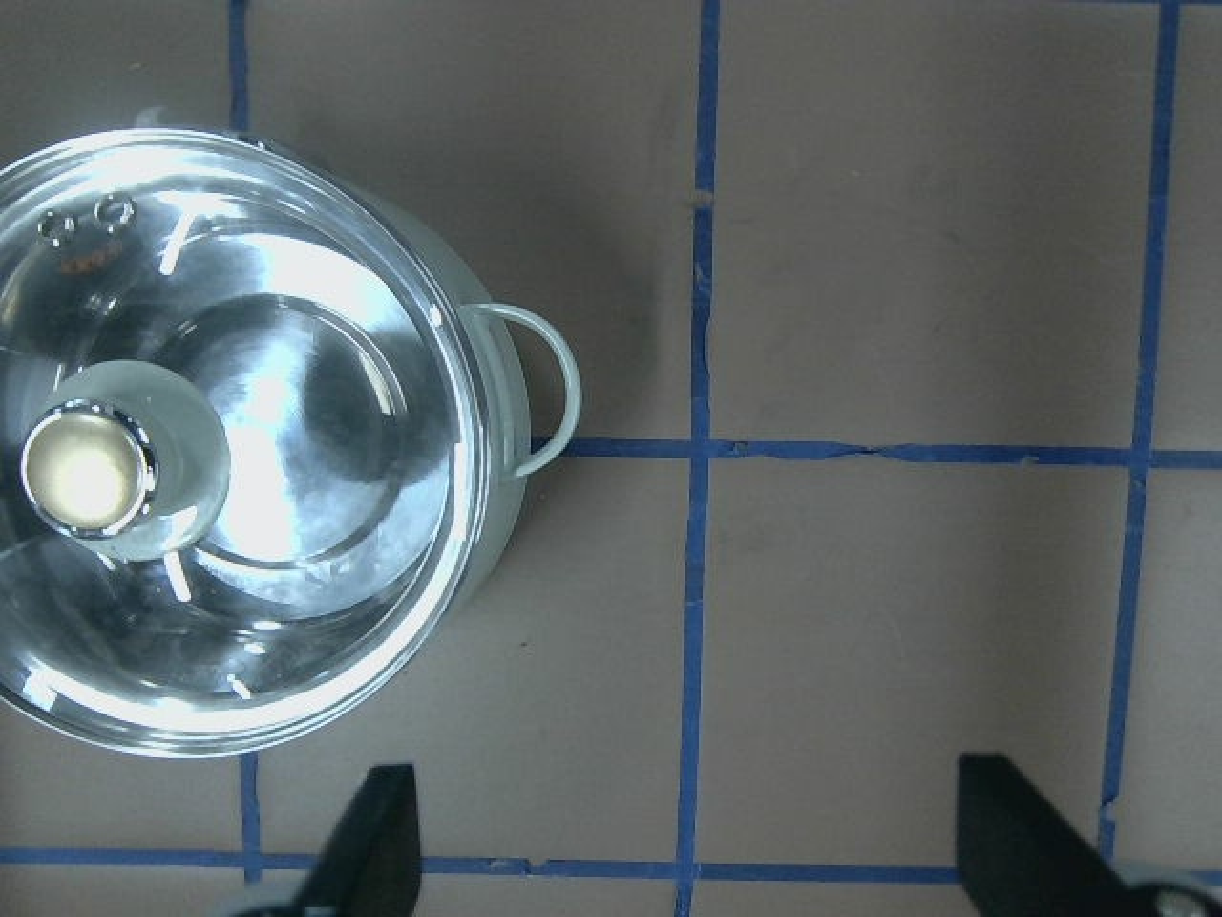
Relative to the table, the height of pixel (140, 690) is 118 mm.
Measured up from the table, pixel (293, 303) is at 48 mm.
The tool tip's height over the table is 316 mm.
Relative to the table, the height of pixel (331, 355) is 43 mm.
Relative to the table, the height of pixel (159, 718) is 127 mm.
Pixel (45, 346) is 81 mm above the table.
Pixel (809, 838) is 0 mm above the table.
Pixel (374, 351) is 43 mm above the table.
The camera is 469 mm above the table.
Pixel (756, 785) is 0 mm above the table.
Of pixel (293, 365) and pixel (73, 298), pixel (293, 365) is lower.
